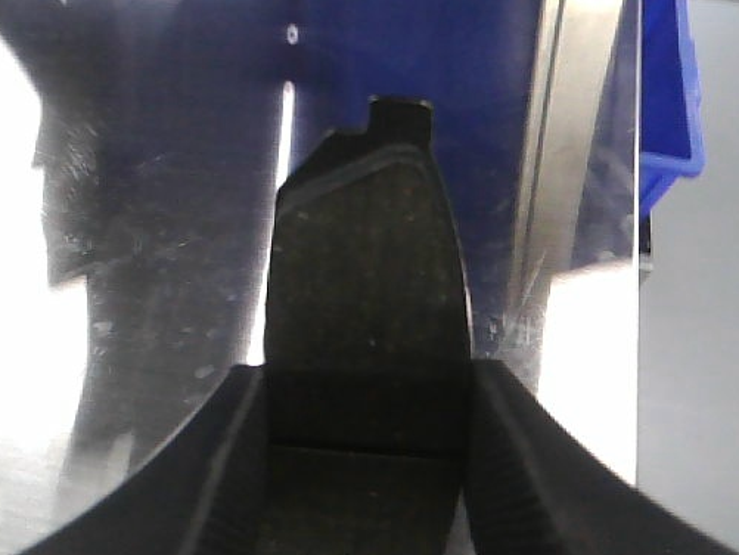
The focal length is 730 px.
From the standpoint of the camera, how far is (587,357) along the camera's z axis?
0.366m

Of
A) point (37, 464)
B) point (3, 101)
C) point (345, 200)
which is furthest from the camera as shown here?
point (3, 101)

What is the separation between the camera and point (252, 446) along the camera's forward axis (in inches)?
4.06

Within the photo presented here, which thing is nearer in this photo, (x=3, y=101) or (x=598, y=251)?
(x=598, y=251)

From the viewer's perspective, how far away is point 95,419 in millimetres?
369

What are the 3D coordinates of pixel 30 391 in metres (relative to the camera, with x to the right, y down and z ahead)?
(-0.174, 0.058, 0.380)

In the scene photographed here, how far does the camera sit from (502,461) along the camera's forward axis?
0.306ft

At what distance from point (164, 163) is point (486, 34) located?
0.226 m

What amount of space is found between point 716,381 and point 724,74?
63.9 centimetres

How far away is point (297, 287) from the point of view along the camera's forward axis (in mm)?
113

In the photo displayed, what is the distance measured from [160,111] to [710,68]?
4.216 ft

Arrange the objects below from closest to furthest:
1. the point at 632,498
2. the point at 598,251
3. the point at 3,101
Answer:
the point at 632,498 → the point at 598,251 → the point at 3,101

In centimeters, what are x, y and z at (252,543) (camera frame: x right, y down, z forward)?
(-1.6, 3.7, 10.5)

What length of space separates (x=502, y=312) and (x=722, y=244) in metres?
1.014

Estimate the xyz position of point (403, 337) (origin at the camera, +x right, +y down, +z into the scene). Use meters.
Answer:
(0.005, 0.009, 0.113)

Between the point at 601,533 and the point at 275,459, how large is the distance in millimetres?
59

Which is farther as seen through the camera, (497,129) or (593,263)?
(497,129)

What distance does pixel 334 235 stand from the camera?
11.3 cm

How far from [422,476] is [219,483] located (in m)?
0.044

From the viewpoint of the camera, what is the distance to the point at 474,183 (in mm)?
417

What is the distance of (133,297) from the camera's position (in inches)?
15.82

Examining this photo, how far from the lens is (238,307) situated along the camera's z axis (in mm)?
392

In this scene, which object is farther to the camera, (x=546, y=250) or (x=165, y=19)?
(x=165, y=19)
